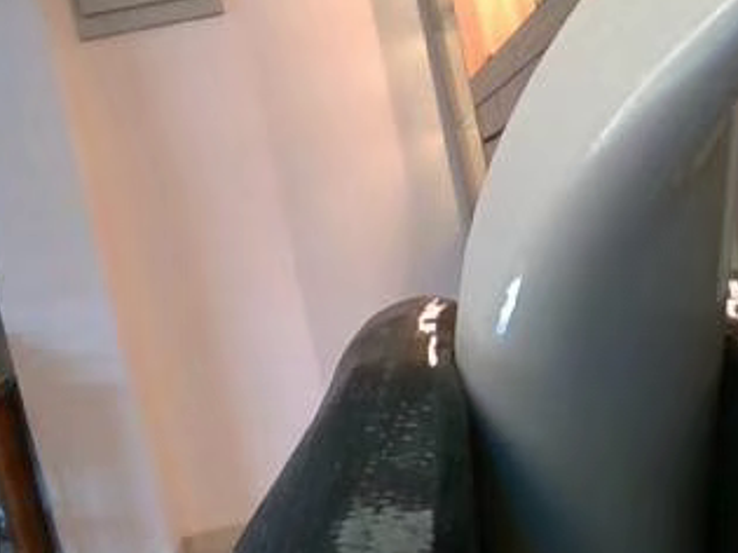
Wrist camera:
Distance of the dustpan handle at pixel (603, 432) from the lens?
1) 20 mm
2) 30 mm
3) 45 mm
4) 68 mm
4

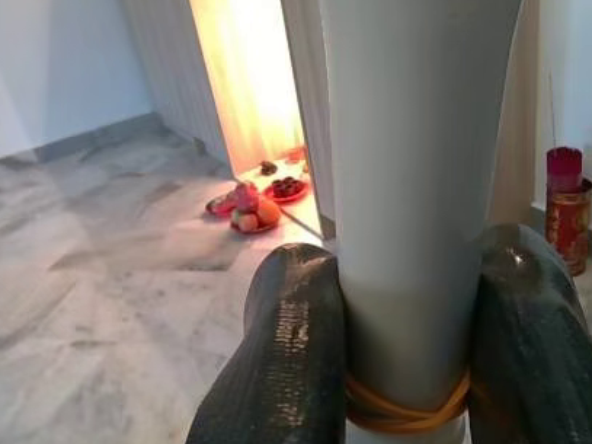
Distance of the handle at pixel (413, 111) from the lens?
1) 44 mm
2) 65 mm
2

